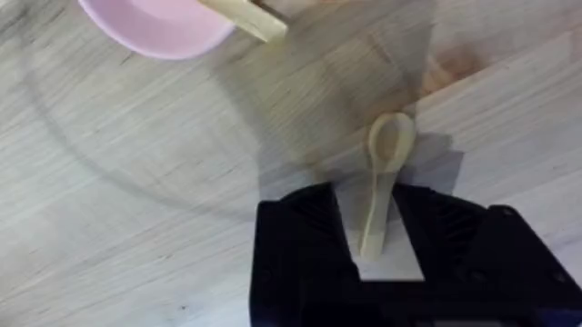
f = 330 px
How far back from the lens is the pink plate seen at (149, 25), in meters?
around 0.153 meters
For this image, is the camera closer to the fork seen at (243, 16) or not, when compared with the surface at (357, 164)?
yes
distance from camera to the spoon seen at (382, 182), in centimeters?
around 20.1 centimeters
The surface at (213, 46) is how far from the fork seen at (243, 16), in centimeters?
around 2.0 centimeters
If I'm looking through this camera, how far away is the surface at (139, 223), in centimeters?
around 21.9 centimeters
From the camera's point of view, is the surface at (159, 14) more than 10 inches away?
no
